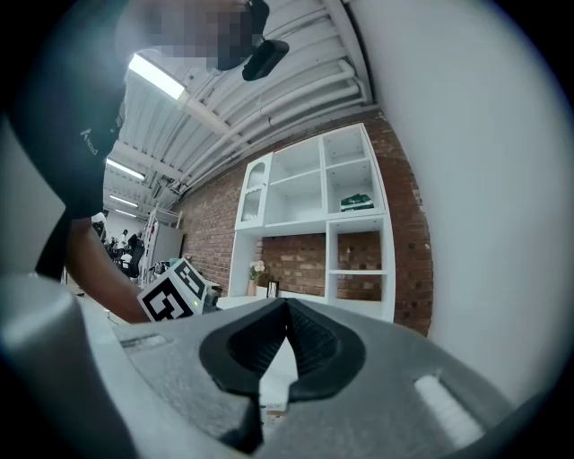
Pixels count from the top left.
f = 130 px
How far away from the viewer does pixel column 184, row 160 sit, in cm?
about 247.4 cm

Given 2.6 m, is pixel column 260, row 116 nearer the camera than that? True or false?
true

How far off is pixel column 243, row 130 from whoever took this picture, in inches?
about 62.9 in

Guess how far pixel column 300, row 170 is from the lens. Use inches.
about 47.2 in

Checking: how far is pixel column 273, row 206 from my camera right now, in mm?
about 1017 mm

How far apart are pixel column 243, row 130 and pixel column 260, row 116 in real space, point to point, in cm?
about 42.6 cm

